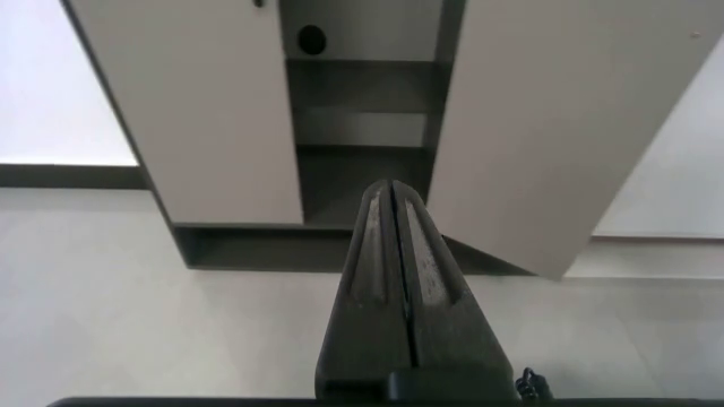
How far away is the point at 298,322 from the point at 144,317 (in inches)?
8.68

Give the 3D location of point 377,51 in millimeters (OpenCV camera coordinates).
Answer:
(27, -235, 556)

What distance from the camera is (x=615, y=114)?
318mm

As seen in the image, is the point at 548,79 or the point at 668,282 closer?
the point at 548,79

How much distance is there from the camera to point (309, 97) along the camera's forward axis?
1.524 feet

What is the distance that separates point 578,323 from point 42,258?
852 millimetres

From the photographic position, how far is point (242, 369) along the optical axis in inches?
18.78

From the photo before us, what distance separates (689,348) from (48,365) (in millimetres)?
888

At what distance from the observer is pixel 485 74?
0.355 meters

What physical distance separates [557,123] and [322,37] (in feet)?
1.158

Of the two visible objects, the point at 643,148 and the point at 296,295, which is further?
the point at 296,295

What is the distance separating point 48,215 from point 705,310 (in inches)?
44.65

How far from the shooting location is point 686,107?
398 millimetres

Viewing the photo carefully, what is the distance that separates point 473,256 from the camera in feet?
2.027

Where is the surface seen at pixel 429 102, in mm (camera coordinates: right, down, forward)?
(88, -132, 463)

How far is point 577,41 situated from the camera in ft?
0.990

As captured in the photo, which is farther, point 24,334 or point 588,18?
point 24,334

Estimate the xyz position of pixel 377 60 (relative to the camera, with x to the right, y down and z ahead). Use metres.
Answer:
(0.028, -0.224, 0.564)

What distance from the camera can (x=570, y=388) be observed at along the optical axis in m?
0.477

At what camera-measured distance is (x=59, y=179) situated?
699mm

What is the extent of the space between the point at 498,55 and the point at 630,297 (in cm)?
49.3
